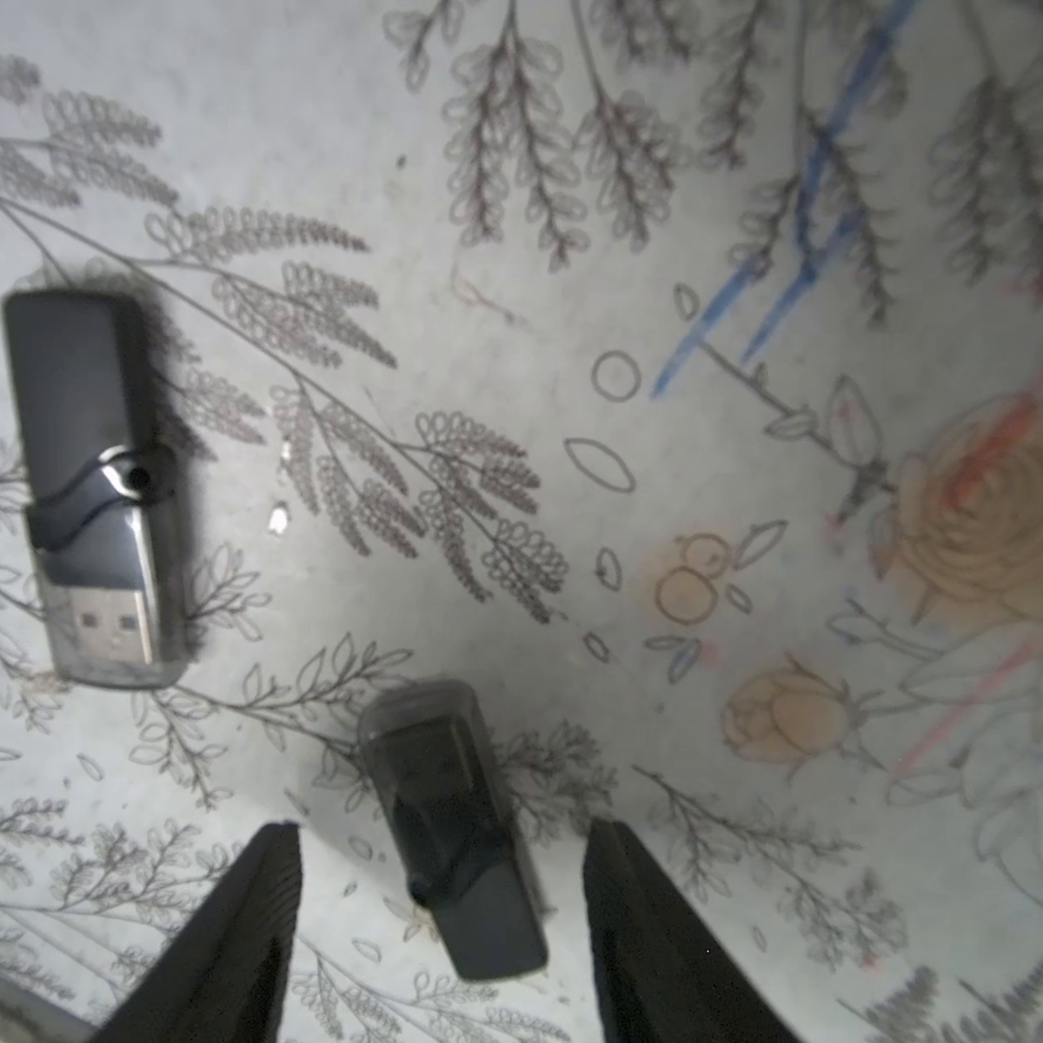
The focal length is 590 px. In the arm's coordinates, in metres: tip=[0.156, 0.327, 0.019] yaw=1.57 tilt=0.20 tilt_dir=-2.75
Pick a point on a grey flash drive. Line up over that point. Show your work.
Grey flash drive: at (76, 338)
Going straight down, the gripper lands at: (446, 854)
Offset right in the picture ≈ -0.048 m
Offset up in the picture ≈ 0.075 m
Picture right, in the arm's axes = (cos(yaw), sin(yaw)) = (cos(1.57), sin(1.57)) = (0.001, 1.000)
Picture up, in the arm's axes = (-sin(yaw), cos(yaw)) = (-1.000, 0.001)
Move = offset right × picture right + offset up × picture up = -0.048 × (0.001, 1.000) + 0.075 × (-1.000, 0.001) = (-0.075, -0.048) m
Target = tip + move = (0.156, 0.327) + (-0.075, -0.048) = (0.081, 0.279) m
Length of the move = √((-0.075)² + (-0.048)²) = 0.089 m
Lined up already (within 0.02 m)? 0.089 ≥ 0.02, so no
